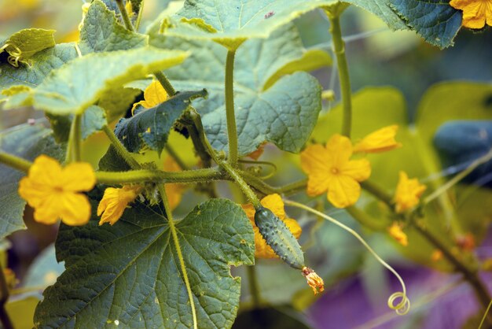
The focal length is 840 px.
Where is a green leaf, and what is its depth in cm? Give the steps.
Position in the image: (97, 77)
Opposite edges: (5, 105), (183, 52)
Span in the image = sqrt((183 - 5)^2 + (105 - 52)^2) = 186 px
Physical span ≈ 9.6 cm
Depth = focal length * physical span / span in the image = 840 * 9.6 / 186 = 43.4 cm
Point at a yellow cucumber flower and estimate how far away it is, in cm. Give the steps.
Position in the image: (58, 190)
Opposite edges: (23, 177), (89, 204)
Span in the image = sqrt((89 - 23)^2 + (204 - 177)^2) = 71 px
Physical span ≈ 3.6 cm
Depth = focal length * physical span / span in the image = 840 * 3.6 / 71 = 42.6 cm
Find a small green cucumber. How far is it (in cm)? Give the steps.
Position in the image: (279, 238)
Opposite edges: (257, 208), (302, 268)
Span in the image = sqrt((302 - 257)^2 + (268 - 208)^2) = 75 px
Physical span ≈ 4.3 cm
Depth = focal length * physical span / span in the image = 840 * 4.3 / 75 = 48.2 cm
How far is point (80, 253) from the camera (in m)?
0.521
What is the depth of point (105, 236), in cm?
52.3
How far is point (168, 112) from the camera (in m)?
0.482
